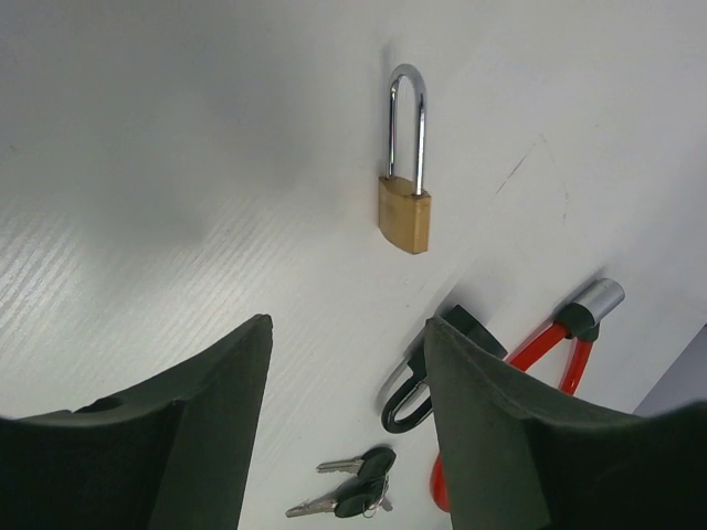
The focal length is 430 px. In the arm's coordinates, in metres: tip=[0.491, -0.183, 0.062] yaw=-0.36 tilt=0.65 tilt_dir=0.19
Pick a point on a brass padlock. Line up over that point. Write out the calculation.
Brass padlock: at (403, 199)
Going straight down, the gripper lands at: (283, 262)
Gap right in the picture ≈ 0.048 m
Gap up in the picture ≈ 0.025 m
Picture right, in the arm's axes = (cos(yaw), sin(yaw)) = (cos(-0.36), sin(-0.36)) = (0.936, -0.352)
Picture up, in the arm's axes = (-sin(yaw), cos(yaw)) = (0.352, 0.936)
Move = gap right · picture right + gap up · picture up = 0.048 · (0.936, -0.352) + 0.025 · (0.352, 0.936) = (0.054, 0.007) m
New position = tip + move = (0.491, -0.183) + (0.054, 0.007) = (0.545, -0.176) m
Distance to move = √(0.054² + 0.007²) = 0.054 m
Lined up before the move (within 0.02 m)? 0.054 ≥ 0.02, so no
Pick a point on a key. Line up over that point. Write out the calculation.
Key: at (377, 463)
Going straight down, the gripper lands at: (283, 262)
Gap right in the picture ≈ 0.048 m
Gap up in the picture ≈ -0.167 m
Picture right, in the arm's axes = (cos(yaw), sin(yaw)) = (cos(-0.36), sin(-0.36)) = (0.936, -0.352)
Picture up, in the arm's axes = (-sin(yaw), cos(yaw)) = (0.352, 0.936)
Move = gap right · picture right + gap up · picture up = 0.048 · (0.936, -0.352) + (-0.167) · (0.352, 0.936) = (-0.014, -0.173) m
New position = tip + move = (0.491, -0.183) + (-0.014, -0.173) = (0.477, -0.356) m
Distance to move = √((-0.014)² + (-0.173)²) = 0.174 m
Lined up before the move (within 0.02 m)? 0.174 ≥ 0.02, so no
